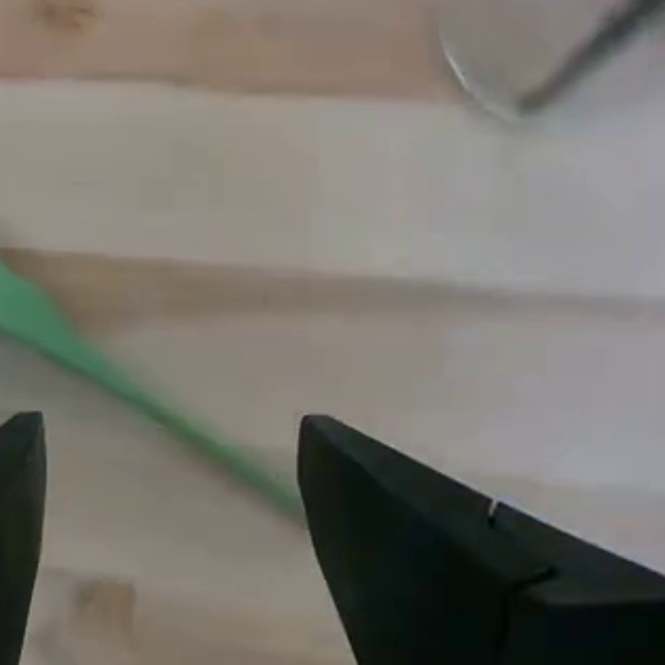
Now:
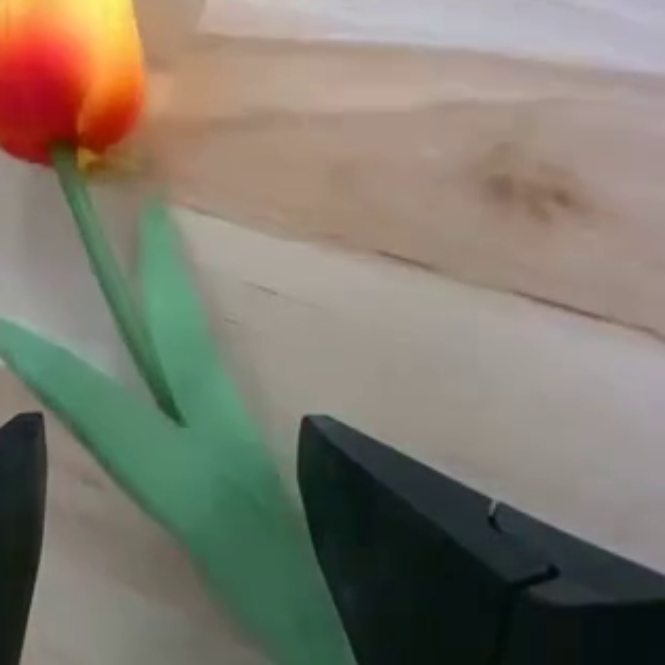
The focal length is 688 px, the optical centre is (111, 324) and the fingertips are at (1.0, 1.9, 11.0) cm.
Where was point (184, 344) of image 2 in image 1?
out of view
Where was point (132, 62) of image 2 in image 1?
out of view
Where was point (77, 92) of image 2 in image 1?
out of view
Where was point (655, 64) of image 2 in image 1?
out of view
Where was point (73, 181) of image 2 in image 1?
out of view
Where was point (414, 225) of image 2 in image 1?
[8, 51]
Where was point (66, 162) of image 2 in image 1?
out of view
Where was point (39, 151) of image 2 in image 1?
out of view
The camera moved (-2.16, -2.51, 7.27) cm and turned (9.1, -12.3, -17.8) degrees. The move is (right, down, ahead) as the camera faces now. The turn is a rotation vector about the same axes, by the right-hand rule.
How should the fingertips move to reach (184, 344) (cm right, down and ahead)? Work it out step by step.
Match in image 1: out of view, so can't triangulate
Depth by eye ≈ 13.4 cm
Right of the camera = (x - centre x) * depth / focal length = (184 - 111) * 13.4 / 688 = 1.4 cm
Down from the camera = (y - centre y) * depth / focal length = (344 - 324) * 13.4 / 688 = 0.4 cm
Offset = (right, down, depth) - fingertips = (1.4, 0.4, 13.4) - (1.0, 1.9, 11.0) = (0.4, -1.5, 2.4) cm
Would closing now pinch that exact spot? no
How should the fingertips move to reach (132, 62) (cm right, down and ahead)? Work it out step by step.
Match in image 1: out of view, so can't triangulate
Depth by eye ≈ 13.3 cm
Right of the camera = (x - centre x) * depth / focal length = (132 - 111) * 13.3 / 688 = 0.4 cm
Down from the camera = (y - centre y) * depth / focal length = (62 - 324) * 13.3 / 688 = -5.1 cm
Offset = (right, down, depth) - fingertips = (0.4, -5.1, 13.3) - (1.0, 1.9, 11.0) = (-0.6, -7.0, 2.3) cm
Would closing now pinch that exact spot? no
